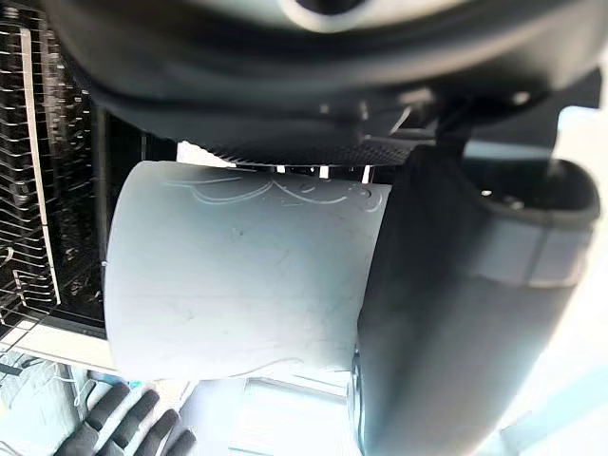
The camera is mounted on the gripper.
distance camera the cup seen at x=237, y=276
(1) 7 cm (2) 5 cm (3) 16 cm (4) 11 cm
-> (1) 7 cm
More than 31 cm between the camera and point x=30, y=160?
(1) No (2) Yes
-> (2) Yes
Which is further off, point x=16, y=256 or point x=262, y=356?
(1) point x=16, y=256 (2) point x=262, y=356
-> (1) point x=16, y=256
